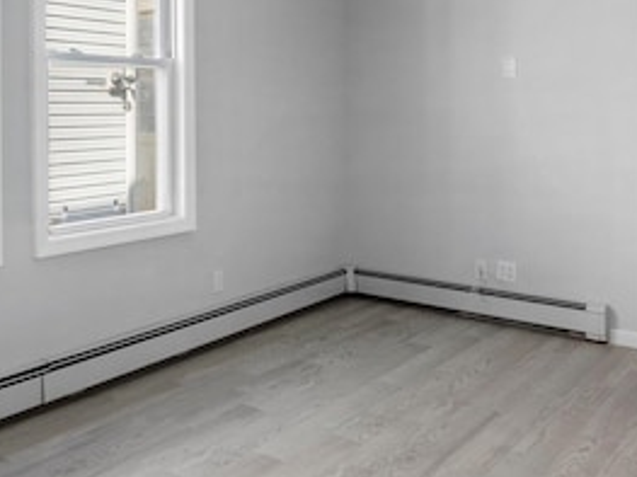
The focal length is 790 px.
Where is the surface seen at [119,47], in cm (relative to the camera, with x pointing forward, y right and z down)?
(393, -103, -99)

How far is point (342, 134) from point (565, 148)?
1.57m

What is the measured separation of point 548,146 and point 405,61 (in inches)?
45.0

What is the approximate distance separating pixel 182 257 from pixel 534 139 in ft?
7.46

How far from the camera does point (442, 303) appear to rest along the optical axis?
5.36 meters

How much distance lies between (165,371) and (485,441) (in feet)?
5.47

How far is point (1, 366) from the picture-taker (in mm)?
3356

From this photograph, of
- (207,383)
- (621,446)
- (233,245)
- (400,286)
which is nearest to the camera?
(621,446)

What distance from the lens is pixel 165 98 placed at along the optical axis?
13.9 ft

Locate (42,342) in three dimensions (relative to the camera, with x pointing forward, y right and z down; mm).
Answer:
(3532, -1261, 470)

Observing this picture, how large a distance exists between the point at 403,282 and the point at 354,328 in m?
0.72

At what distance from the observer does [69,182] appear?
3.72 metres

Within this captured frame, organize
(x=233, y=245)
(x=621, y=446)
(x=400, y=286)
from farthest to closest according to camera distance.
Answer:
1. (x=400, y=286)
2. (x=233, y=245)
3. (x=621, y=446)

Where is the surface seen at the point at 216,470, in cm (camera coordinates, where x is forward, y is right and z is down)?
(301, -39, 87)

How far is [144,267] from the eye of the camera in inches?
160

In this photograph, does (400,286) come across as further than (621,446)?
Yes

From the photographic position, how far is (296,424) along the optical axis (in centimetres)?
346

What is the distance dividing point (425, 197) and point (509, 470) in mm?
2586

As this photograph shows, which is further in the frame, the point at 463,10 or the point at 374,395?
the point at 463,10

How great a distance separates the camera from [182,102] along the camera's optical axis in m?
4.24

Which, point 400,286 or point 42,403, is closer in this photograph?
point 42,403

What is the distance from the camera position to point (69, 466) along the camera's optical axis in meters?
3.01

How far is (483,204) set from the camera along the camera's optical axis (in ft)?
17.0
